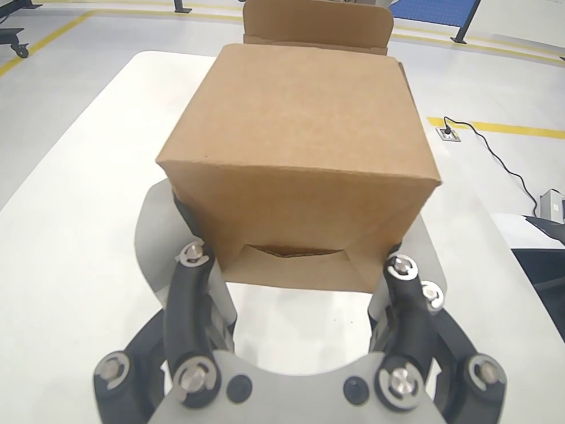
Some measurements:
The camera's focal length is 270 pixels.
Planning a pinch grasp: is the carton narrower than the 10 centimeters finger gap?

Yes.

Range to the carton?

8.9 centimeters.

